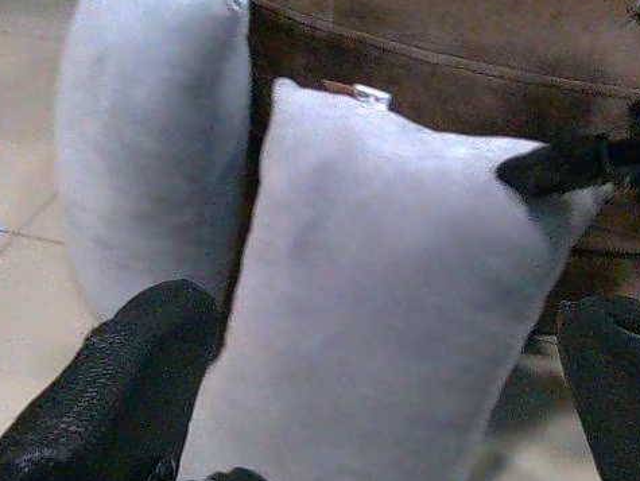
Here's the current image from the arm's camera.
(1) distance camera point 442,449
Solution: ~40 cm
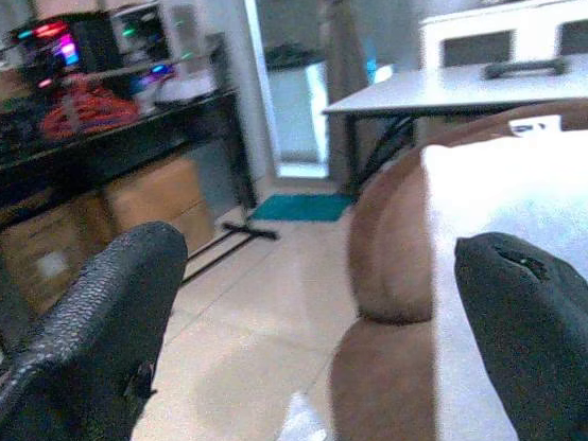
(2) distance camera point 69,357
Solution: ~6 cm
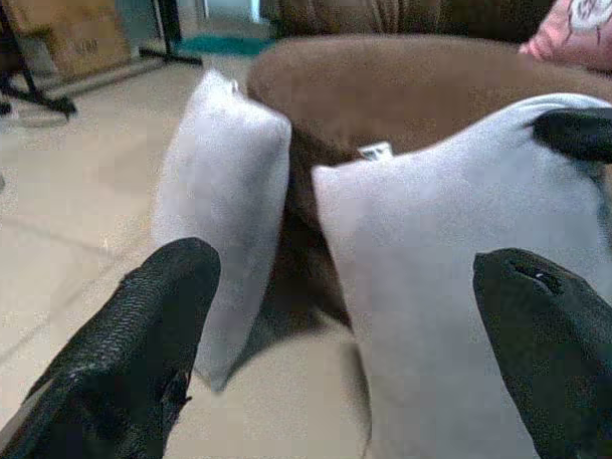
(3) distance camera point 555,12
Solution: ~58 cm
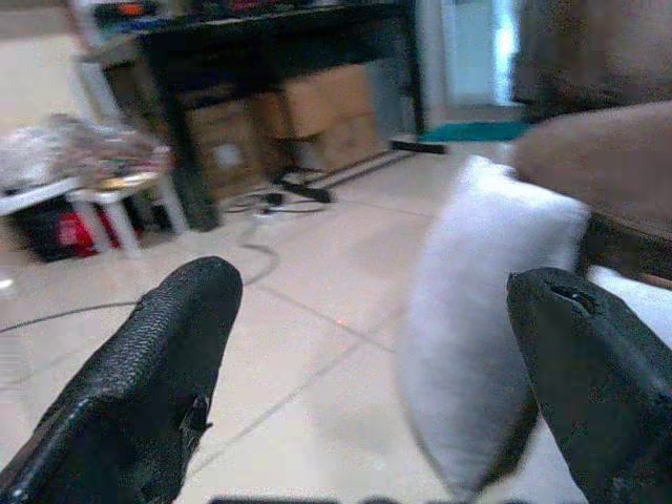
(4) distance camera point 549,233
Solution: ~43 cm
